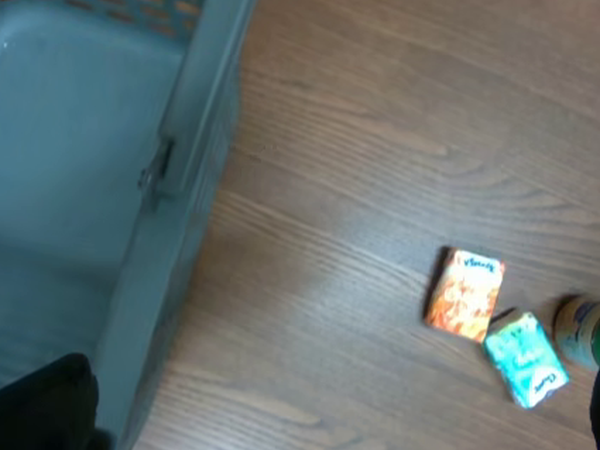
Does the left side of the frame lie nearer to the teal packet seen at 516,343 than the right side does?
no

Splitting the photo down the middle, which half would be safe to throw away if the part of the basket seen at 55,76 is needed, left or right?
right

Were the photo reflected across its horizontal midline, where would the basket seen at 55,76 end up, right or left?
left

